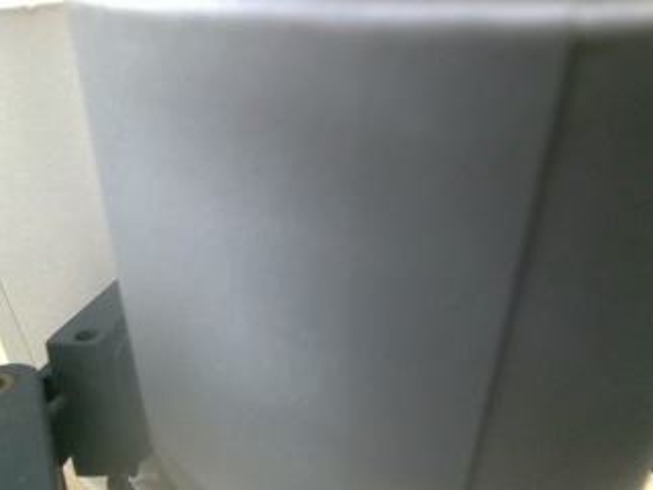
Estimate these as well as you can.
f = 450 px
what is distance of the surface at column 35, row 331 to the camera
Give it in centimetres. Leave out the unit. 12.0
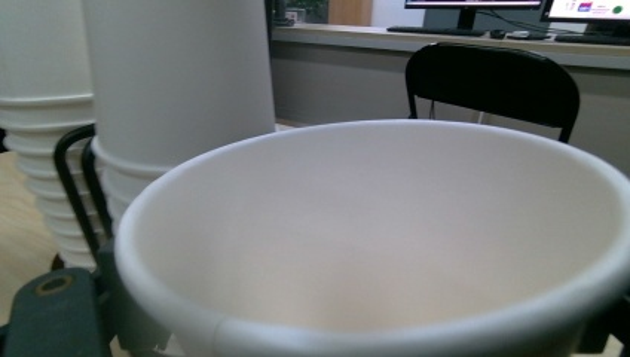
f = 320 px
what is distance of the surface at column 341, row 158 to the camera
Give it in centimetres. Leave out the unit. 12.5
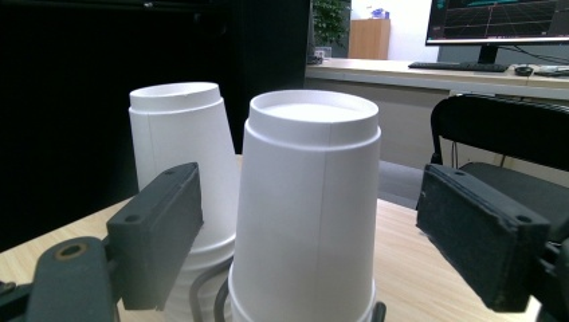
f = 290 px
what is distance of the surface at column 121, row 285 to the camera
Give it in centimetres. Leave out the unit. 6.8
